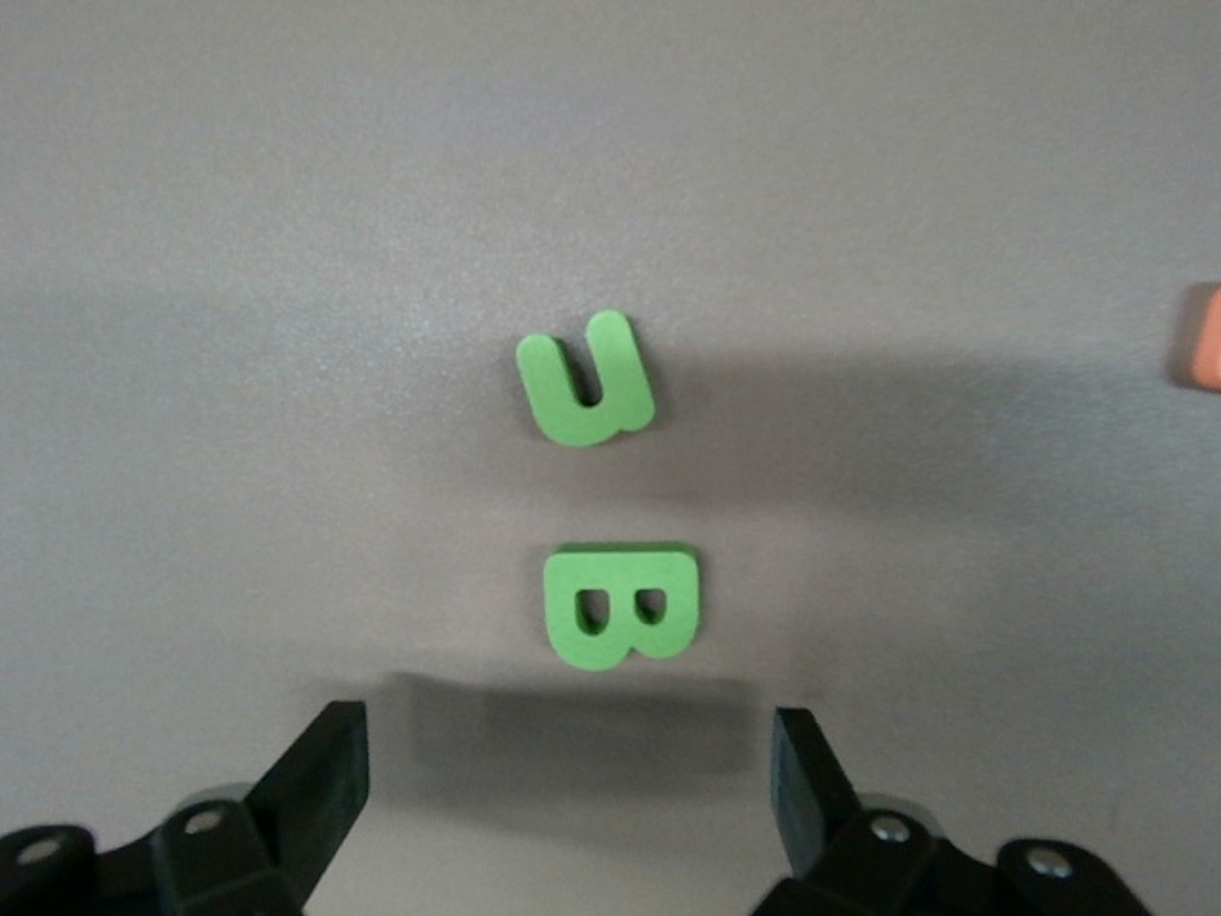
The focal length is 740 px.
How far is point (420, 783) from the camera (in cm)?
16.6
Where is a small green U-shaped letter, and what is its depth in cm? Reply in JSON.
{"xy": [624, 409], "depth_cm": 14.5}
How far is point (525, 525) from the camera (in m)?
0.157
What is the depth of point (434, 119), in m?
0.149
